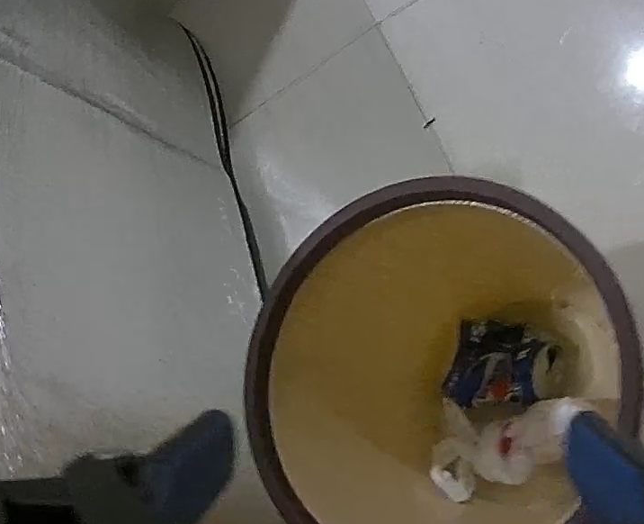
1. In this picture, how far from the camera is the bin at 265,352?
0.431 metres
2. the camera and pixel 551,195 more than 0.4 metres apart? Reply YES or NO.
YES
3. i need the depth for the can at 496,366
0.566 metres
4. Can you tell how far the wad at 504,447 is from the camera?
0.545 metres
